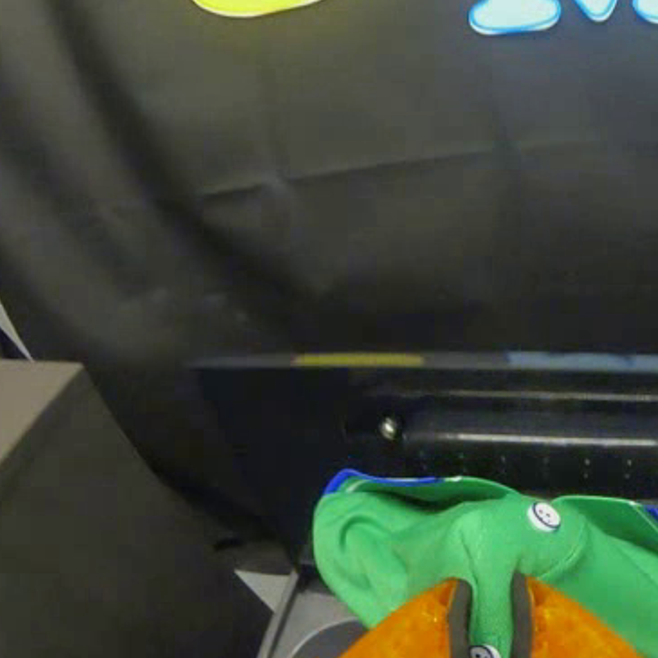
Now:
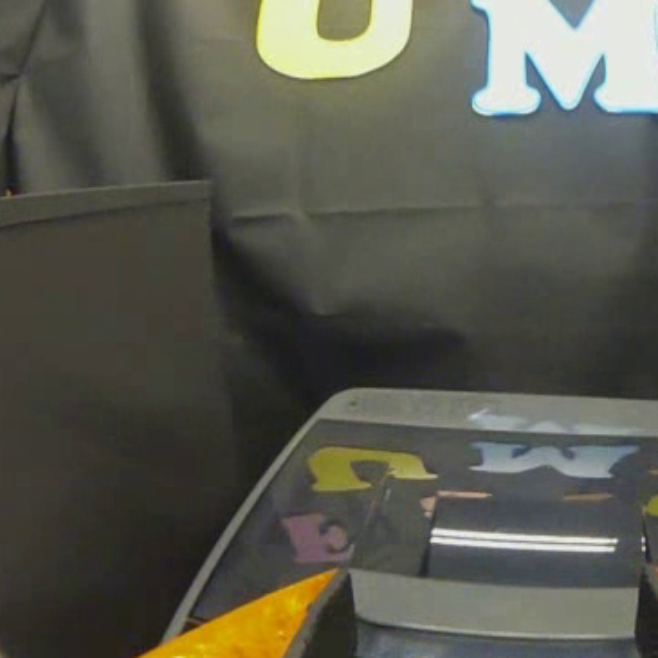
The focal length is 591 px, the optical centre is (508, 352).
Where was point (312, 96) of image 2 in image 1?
[265, 37]
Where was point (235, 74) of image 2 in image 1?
[166, 27]
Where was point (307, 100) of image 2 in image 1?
[259, 42]
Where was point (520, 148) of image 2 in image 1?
[539, 74]
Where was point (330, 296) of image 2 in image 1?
[327, 273]
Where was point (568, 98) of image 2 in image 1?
[598, 6]
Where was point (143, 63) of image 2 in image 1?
[62, 39]
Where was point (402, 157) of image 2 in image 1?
[390, 101]
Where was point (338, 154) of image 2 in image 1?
[309, 106]
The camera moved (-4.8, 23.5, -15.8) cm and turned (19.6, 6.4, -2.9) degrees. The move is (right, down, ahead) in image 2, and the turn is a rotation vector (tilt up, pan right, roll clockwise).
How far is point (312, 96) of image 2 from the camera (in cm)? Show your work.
Same point in image 1: (265, 37)
Lens distortion: too large to triangulate
Depth ≈ 87.4 cm
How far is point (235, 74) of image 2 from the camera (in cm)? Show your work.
Same point in image 1: (166, 27)
Lens distortion: too large to triangulate
Depth ≈ 83.8 cm
